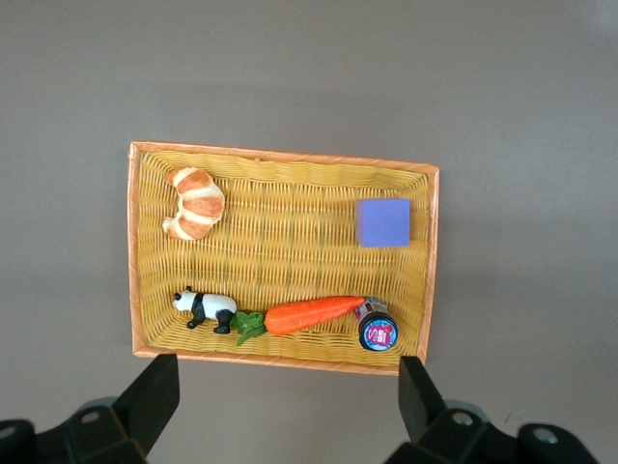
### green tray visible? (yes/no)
no

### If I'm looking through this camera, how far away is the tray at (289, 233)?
54.2 centimeters

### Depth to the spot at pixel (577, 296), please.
55.9 centimeters

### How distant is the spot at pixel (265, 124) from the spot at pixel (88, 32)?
27.2 centimeters

